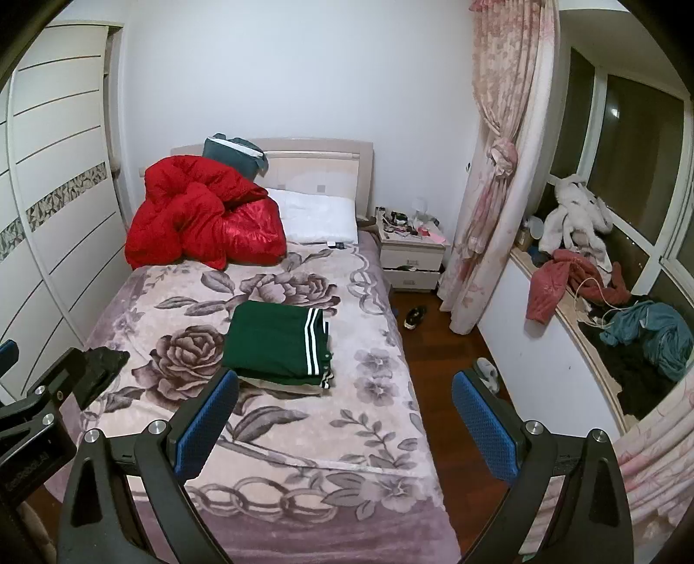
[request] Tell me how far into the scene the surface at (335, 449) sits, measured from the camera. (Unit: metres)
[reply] It's roughly 0.779 m from the lens.
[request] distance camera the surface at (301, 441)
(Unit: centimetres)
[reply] 77.9 cm, roughly.
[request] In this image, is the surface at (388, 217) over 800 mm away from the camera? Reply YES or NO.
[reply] YES
